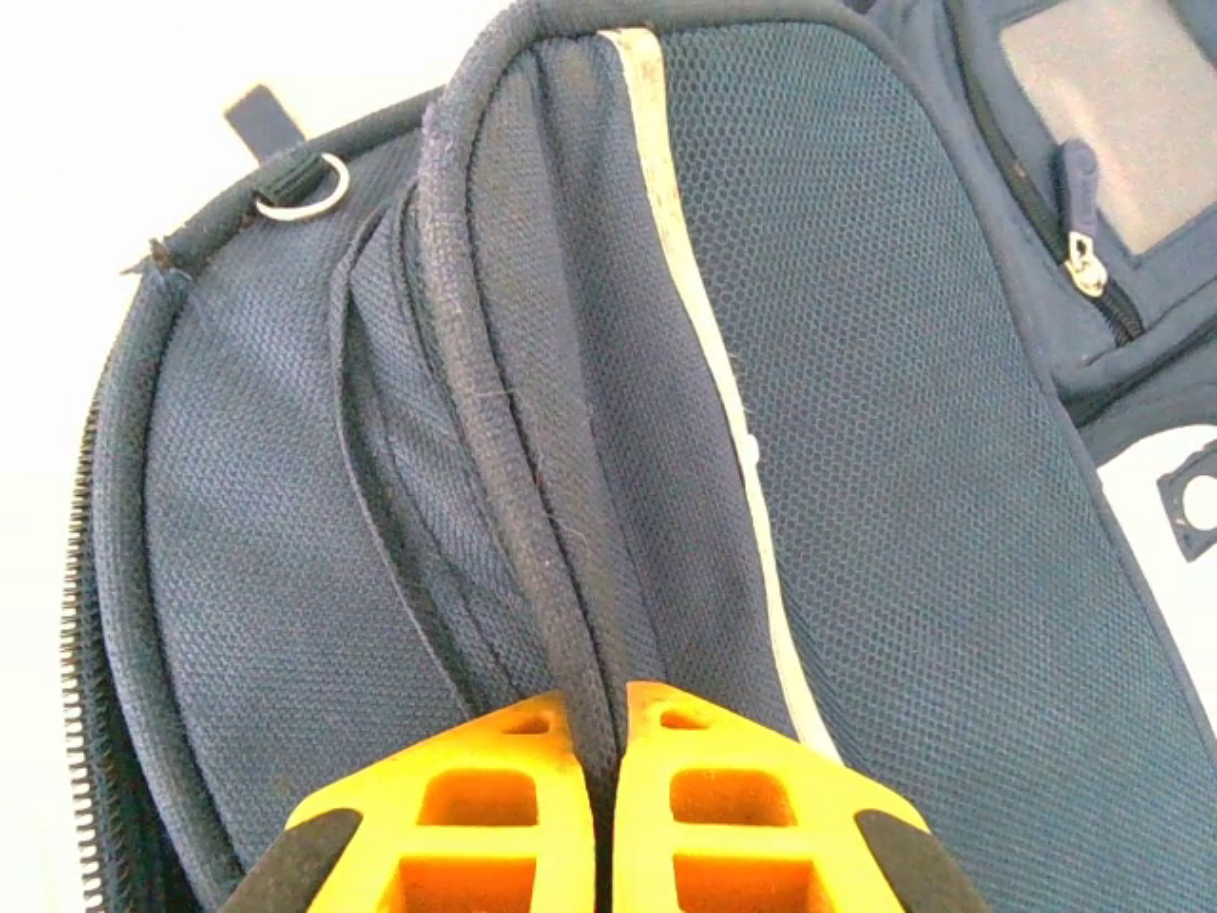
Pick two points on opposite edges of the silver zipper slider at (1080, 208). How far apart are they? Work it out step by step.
Physical size ≈ 6.8 cm
Edge pixels: (1074, 139), (1088, 296)
Size in the image = √((1088 − 1074)² + (296 − 139)²) = 158 px
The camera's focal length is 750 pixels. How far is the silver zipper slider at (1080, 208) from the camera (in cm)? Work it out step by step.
Distance = focal length × physical size ÷ size in the image = 750 × 6.8 ÷ 158 = 32.3 cm
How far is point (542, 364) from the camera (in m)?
0.083
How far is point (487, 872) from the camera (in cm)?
6.0
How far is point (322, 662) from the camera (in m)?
0.105
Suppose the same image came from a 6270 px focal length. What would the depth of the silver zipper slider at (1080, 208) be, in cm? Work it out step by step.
Distance = focal length × physical size ÷ size in the image = 6270 × 6.8 ÷ 158 = 269.8 cm
